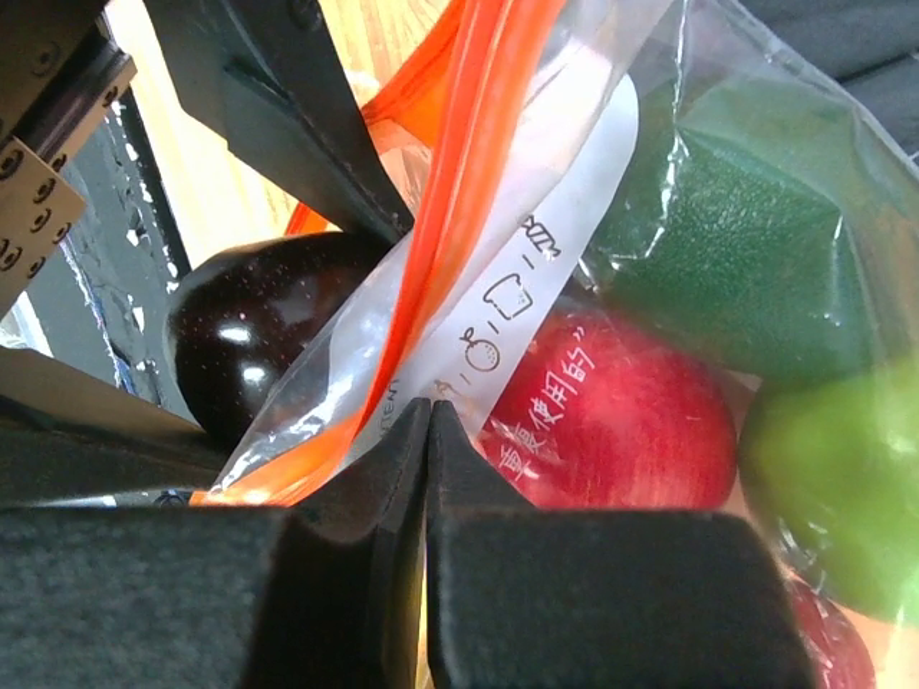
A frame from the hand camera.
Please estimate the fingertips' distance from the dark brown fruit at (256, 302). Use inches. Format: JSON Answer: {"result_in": 2.1}
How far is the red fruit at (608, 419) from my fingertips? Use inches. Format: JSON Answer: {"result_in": 1.8}
